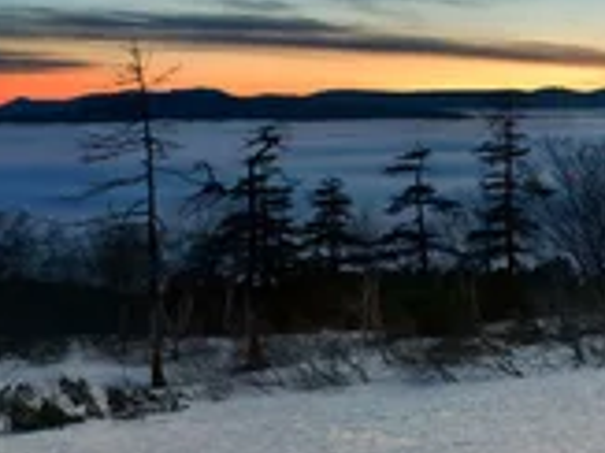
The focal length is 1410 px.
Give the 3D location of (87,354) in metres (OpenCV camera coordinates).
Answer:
(-6.95, 4.17, 47.21)

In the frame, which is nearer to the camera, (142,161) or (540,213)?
(142,161)

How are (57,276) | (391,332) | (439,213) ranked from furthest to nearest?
(57,276) → (439,213) → (391,332)

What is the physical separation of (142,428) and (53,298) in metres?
47.6

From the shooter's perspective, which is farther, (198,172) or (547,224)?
(547,224)

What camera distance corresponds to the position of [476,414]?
2333 centimetres

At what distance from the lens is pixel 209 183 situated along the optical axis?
116 feet

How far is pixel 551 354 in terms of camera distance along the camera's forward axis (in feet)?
113

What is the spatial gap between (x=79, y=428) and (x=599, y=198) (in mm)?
34065

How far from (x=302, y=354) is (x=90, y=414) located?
40.4 ft

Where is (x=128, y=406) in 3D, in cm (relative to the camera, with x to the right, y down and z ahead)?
(-363, 380, 3043)

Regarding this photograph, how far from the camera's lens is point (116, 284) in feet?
211

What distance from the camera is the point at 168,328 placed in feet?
153

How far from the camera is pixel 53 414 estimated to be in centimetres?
2810

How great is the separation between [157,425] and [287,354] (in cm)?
1384

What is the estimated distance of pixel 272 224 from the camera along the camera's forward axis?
53.7 metres

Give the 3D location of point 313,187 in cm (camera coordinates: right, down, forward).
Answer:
(56, -181, 6545)

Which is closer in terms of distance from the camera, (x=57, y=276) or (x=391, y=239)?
(x=391, y=239)

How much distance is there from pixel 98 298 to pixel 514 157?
2572 centimetres

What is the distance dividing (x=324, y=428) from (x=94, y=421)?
7.37m

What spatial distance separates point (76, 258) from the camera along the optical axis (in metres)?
80.0

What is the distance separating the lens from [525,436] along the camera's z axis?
64.8 ft

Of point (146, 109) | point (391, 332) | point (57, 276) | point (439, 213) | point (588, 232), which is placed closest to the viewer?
point (146, 109)
